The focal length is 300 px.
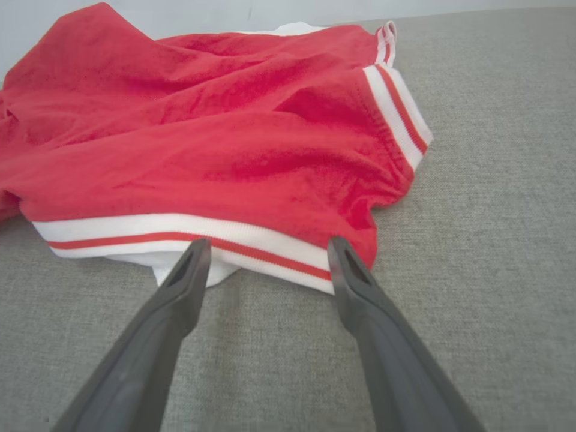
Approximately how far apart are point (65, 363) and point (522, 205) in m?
0.219

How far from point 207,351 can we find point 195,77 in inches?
8.25

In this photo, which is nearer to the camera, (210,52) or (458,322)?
(458,322)

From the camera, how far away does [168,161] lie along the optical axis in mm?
152

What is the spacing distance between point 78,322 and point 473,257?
17.9cm

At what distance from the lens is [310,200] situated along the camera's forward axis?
0.142 m

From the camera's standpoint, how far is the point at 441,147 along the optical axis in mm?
171

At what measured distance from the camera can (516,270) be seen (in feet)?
0.397

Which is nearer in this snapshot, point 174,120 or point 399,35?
point 174,120

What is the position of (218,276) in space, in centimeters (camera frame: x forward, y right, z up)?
(13.2, -3.2, -2.8)

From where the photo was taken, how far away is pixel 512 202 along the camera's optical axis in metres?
0.142

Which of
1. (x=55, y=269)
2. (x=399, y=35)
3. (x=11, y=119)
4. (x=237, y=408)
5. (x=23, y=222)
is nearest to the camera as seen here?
(x=237, y=408)

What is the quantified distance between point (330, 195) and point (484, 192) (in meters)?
0.075

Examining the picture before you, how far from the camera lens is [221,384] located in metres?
0.107

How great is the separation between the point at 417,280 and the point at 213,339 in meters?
0.088

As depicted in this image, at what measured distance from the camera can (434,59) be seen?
0.246m

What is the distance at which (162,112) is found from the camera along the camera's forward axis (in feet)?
0.677

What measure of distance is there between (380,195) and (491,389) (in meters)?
0.091

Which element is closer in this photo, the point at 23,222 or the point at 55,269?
the point at 55,269

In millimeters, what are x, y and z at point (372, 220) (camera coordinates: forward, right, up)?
(140, 40, -2)

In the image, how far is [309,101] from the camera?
0.170m

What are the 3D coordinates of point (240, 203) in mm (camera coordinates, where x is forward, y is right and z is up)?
(136, -22, 6)

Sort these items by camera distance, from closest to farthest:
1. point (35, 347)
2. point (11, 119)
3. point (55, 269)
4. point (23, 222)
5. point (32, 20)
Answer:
1. point (35, 347)
2. point (55, 269)
3. point (23, 222)
4. point (11, 119)
5. point (32, 20)
